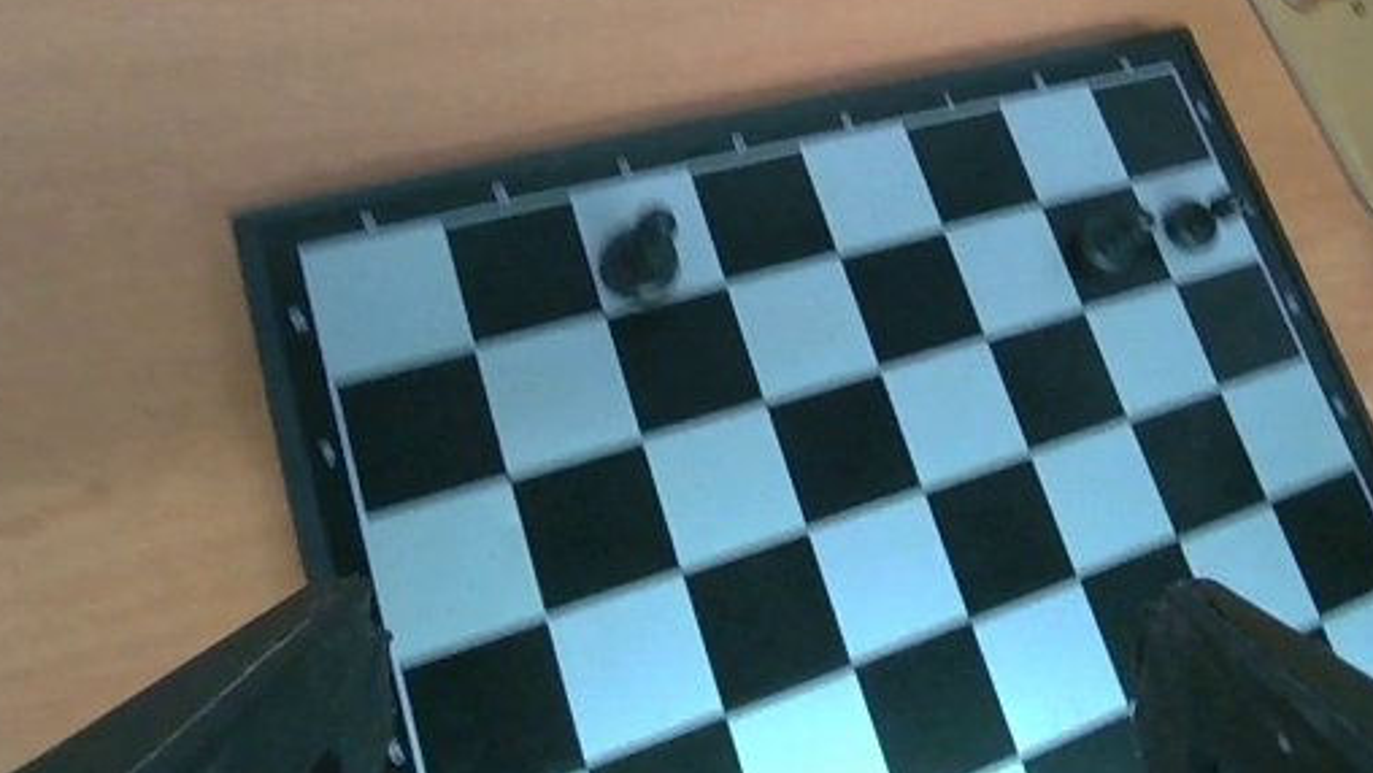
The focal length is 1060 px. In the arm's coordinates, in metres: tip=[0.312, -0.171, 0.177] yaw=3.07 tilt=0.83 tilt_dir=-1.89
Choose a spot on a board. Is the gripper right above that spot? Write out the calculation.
Board: pixel (768, 566)
Spot straight below the gripper: (591, 664)
Offset right in the image ≈ 0.040 m
Offset up in the image ≈ 0.021 m
Image right, in the arm's axes = (cos(yaw), sin(yaw)) = (cos(3.07), sin(3.07)) = (-0.997, 0.072)
Image up, in the arm's axes = (-sin(yaw), cos(yaw)) = (-0.072, -0.997)
Move = offset right × image right + offset up × image up = 0.040 × (-0.997, 0.072) + 0.021 × (-0.072, -0.997) = (-0.041, -0.018) m
New position = tip + move = (0.312, -0.171) + (-0.041, -0.018) = (0.271, -0.189) m
Length of the move = √((-0.041)² + (-0.018)²) = 0.045 m
Lined up (within 0.02 m)? 0.045 ≥ 0.02, so no
